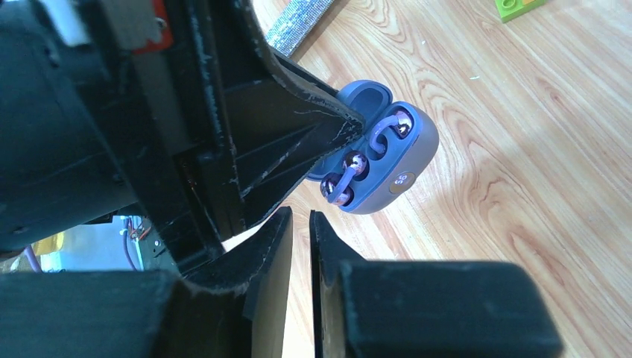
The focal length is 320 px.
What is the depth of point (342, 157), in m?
0.162
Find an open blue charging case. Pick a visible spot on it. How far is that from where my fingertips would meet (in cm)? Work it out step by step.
Where the fingertips would meet: at (299, 216), depth ≈ 14.9 cm
Open blue charging case: at (406, 159), depth ≈ 14.7 cm
Ahead = object depth - fingertip depth = 14.7 - 14.9 = -0.2 cm
Right of the fingertips ≈ 4.9 cm
Down from the fingertips ≈ -2.6 cm
Straight-line distance = √(ahead² + right² + down²) = √((-0.2)² + 4.9² + (-2.6)²) = 5.6 cm
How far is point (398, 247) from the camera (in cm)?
30.8
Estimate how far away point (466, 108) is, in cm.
28.5
